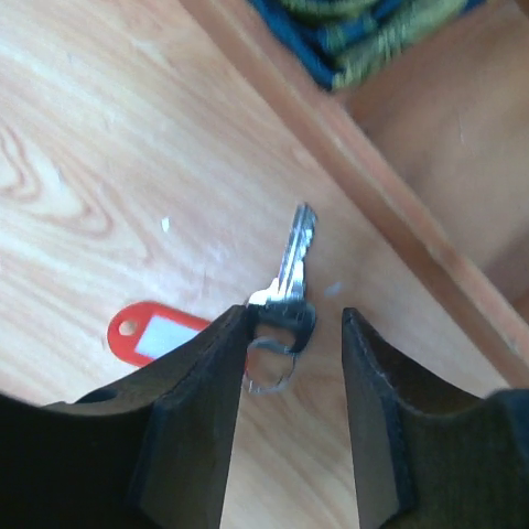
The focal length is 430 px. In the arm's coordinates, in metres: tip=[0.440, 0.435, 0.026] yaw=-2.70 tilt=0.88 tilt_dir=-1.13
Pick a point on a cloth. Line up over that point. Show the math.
Cloth: at (343, 39)
Going straight down, the gripper lands at: (293, 316)
Gap right in the image ≈ 0.015 m
Gap up in the image ≈ 0.071 m
Image right, in the arm's axes = (cos(yaw), sin(yaw)) = (cos(-2.70), sin(-2.70)) = (-0.904, -0.427)
Image up, in the arm's axes = (-sin(yaw), cos(yaw)) = (0.427, -0.904)
Move = gap right * image right + gap up * image up = 0.015 * (-0.904, -0.427) + 0.071 * (0.427, -0.904) = (0.017, -0.071) m
Goal = tip + move = (0.440, 0.435) + (0.017, -0.071) = (0.457, 0.364) m
Distance to move = sqrt(0.017^2 + (-0.071)^2) = 0.073 m
Lined up to begin with (within 0.02 m)? 0.073 >= 0.02, so no
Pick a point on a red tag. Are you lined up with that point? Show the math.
Red tag: at (147, 330)
Going straight down, the gripper lands at: (293, 316)
Gap right in the image ≈ -0.053 m
Gap up in the image ≈ -0.005 m
Image right, in the arm's axes = (cos(yaw), sin(yaw)) = (cos(-2.70), sin(-2.70)) = (-0.904, -0.427)
Image up, in the arm's axes = (-sin(yaw), cos(yaw)) = (0.427, -0.904)
Move = gap right * image right + gap up * image up = -0.053 * (-0.904, -0.427) + (-0.005) * (0.427, -0.904) = (0.046, 0.027) m
Goal = tip + move = (0.440, 0.435) + (0.046, 0.027) = (0.486, 0.462) m
Distance to move = sqrt(0.046^2 + 0.027^2) = 0.053 m
Lined up (within 0.02 m)? 0.053 >= 0.02, so no
